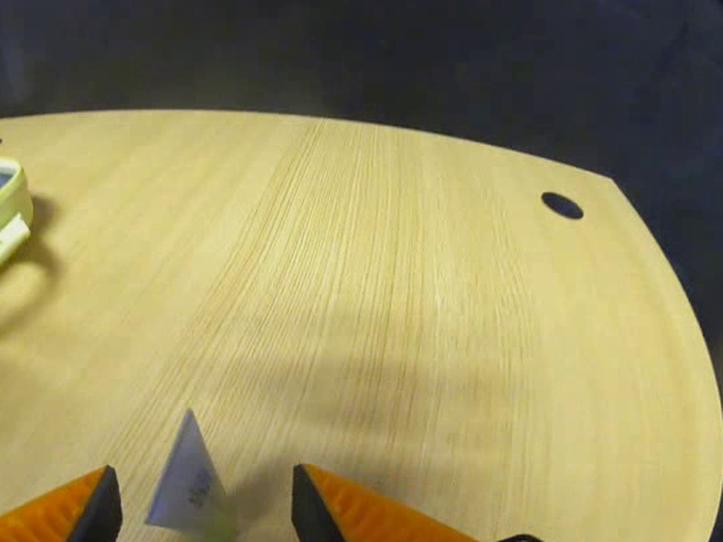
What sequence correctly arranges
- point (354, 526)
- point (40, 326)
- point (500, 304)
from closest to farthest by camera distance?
1. point (354, 526)
2. point (40, 326)
3. point (500, 304)

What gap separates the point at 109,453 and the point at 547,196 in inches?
20.23

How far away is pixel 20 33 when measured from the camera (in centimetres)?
41.6

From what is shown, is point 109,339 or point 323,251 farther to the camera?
point 323,251

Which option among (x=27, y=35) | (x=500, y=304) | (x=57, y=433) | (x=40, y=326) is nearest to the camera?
(x=57, y=433)

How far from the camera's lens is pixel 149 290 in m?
0.287

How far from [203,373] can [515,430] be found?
20.4cm

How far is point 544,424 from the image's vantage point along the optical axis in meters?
0.249

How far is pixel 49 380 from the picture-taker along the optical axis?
0.695 ft

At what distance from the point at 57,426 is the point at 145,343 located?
3.40 inches

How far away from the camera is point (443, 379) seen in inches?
10.49

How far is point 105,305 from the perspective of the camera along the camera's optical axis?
10.61 inches

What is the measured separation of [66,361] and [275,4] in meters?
0.494

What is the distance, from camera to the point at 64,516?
0.080m

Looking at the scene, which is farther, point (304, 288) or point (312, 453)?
point (304, 288)

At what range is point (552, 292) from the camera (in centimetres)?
34.9

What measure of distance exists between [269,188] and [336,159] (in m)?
0.103

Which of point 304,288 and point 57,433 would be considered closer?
point 57,433

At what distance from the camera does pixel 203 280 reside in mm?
304

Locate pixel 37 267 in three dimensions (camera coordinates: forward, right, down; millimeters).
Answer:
(288, -272, -8)

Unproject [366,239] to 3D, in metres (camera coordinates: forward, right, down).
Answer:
(0.366, 0.005, -0.030)

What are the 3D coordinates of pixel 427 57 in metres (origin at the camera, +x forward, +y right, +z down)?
(0.469, 0.108, -0.290)

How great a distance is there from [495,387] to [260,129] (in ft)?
1.461
